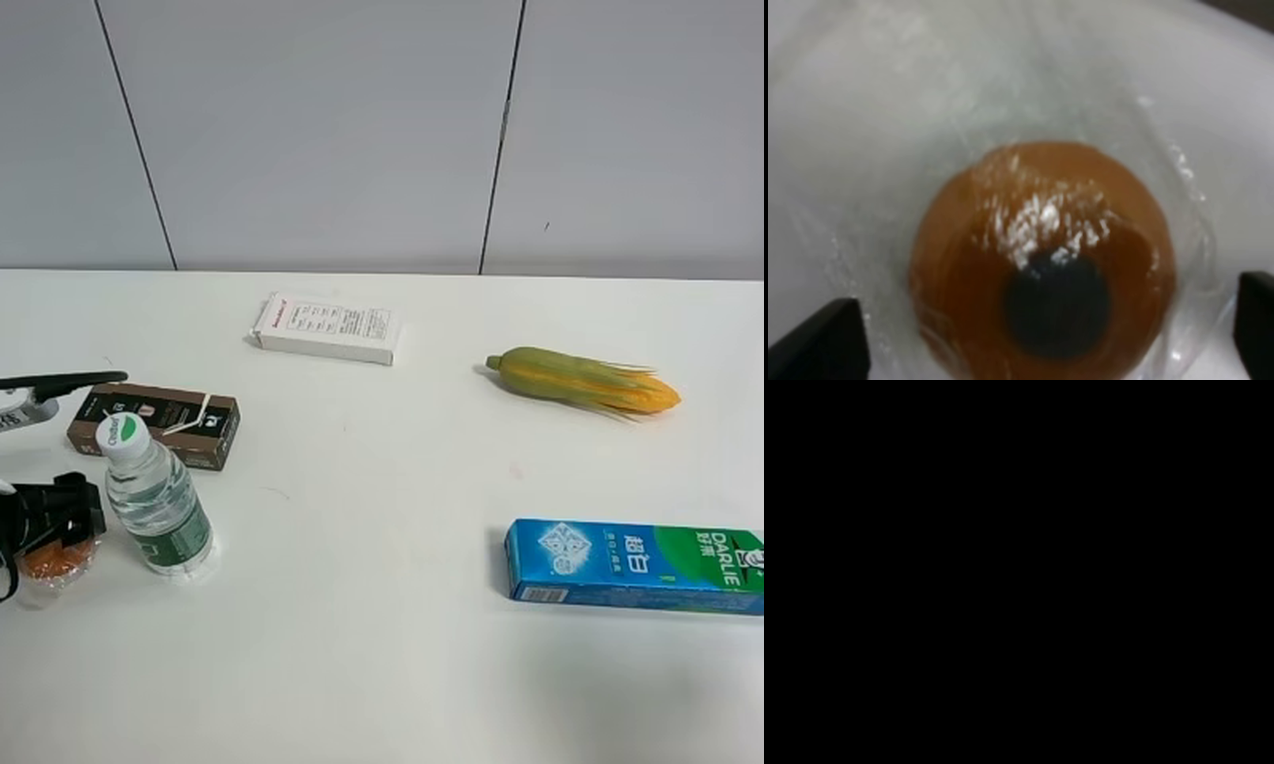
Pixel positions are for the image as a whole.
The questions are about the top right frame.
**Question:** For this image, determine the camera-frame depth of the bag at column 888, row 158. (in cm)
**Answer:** Looks like 14.1 centimetres.

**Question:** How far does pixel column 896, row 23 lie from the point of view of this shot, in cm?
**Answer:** Roughly 14.2 centimetres.

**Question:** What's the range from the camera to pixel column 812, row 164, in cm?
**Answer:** The camera is 13.7 centimetres from pixel column 812, row 164.

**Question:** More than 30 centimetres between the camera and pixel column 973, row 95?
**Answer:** nope

